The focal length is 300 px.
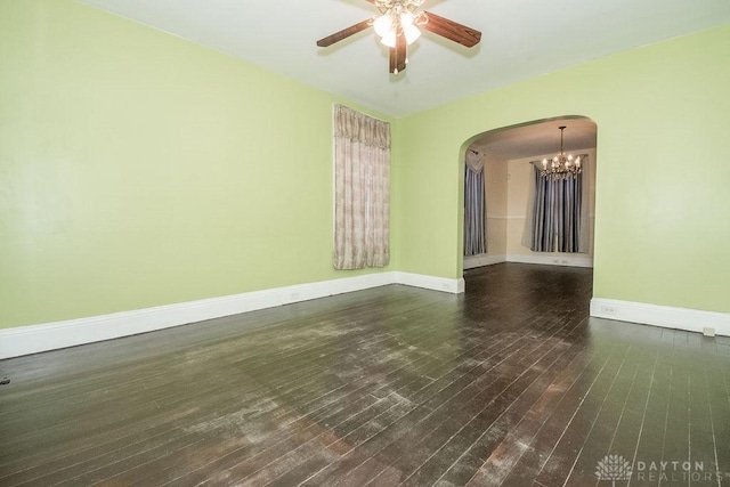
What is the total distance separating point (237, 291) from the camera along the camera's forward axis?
354cm

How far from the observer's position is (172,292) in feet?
10.1

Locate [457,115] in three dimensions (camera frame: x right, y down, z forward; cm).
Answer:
(140, -192, 453)

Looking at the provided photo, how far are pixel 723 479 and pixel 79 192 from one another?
14.2 feet

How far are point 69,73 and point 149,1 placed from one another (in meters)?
0.90

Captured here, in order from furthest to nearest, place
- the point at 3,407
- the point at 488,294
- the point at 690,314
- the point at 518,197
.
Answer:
the point at 518,197, the point at 488,294, the point at 690,314, the point at 3,407

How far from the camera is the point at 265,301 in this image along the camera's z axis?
12.3 feet

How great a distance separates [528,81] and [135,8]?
426 centimetres

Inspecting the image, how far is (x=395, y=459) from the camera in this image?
1.31 metres

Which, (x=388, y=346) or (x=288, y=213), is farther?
(x=288, y=213)

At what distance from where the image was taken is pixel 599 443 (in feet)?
4.60

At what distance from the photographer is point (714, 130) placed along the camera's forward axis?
279cm

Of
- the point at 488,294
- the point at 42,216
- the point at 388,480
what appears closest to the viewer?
the point at 388,480

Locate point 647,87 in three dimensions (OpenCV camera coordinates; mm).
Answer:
(2886, -1597, 3076)

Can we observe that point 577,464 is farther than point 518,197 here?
No

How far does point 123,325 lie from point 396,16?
136 inches

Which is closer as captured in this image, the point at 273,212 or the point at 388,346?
the point at 388,346

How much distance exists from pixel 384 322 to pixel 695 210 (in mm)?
3193

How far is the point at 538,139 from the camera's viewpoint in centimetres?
651

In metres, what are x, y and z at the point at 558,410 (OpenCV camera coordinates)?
(1.07, 0.92, 1.66)

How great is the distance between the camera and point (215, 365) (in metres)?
2.22

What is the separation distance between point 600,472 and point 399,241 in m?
4.30

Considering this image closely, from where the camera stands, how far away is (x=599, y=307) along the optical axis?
336 centimetres
